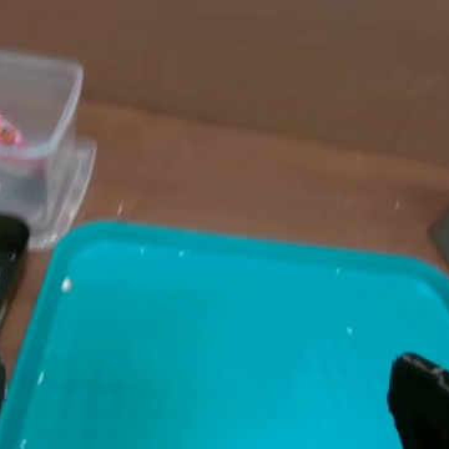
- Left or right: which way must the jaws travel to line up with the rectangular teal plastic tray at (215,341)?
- Right
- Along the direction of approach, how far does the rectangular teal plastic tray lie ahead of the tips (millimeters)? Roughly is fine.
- 192 mm
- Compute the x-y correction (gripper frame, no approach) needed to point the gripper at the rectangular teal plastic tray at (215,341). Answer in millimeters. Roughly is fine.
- Right by 14 mm and down by 165 mm
